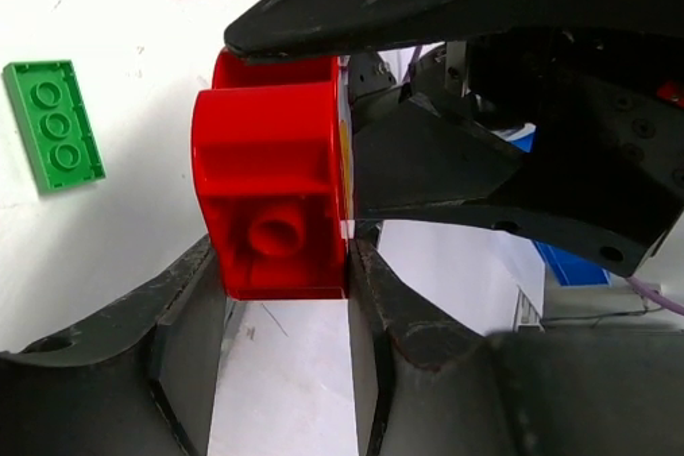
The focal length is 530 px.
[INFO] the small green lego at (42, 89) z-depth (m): 0.265
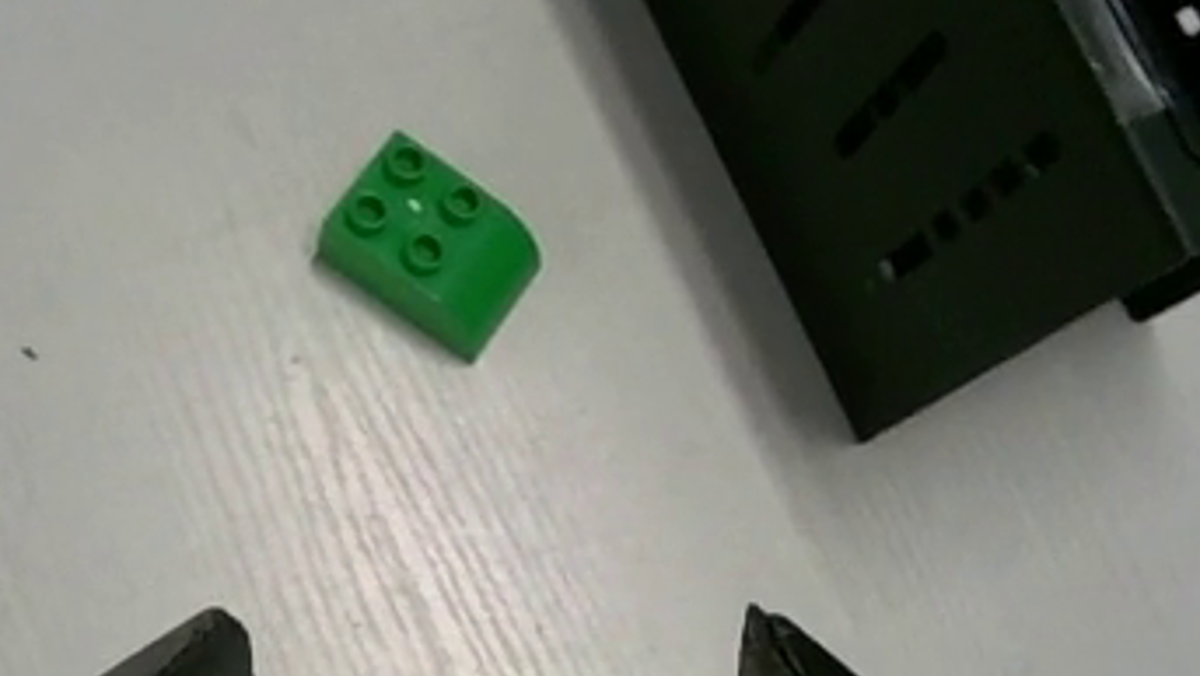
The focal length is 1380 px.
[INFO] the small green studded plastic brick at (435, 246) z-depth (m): 0.325
